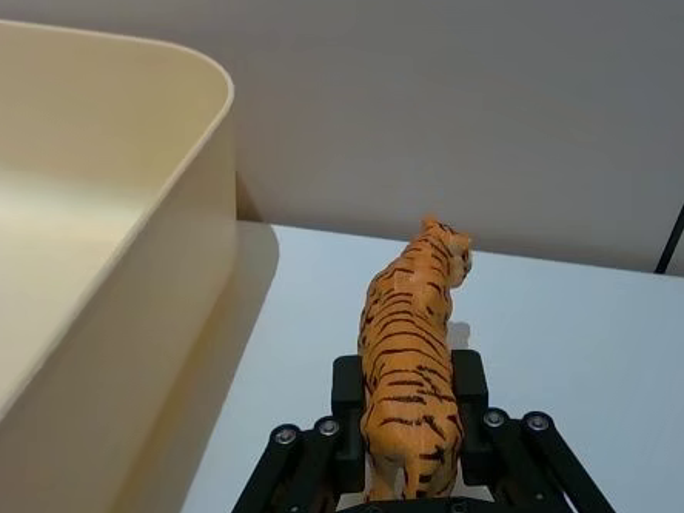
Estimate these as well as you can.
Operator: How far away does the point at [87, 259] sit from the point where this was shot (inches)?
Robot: 10.5
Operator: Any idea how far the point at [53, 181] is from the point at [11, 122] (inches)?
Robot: 1.2
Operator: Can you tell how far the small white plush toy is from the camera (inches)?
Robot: Not in frame.
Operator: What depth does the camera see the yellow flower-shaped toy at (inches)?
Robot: No yellow flower-shaped toy visible.
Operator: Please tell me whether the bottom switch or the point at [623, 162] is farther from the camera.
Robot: No bottom switch in view.
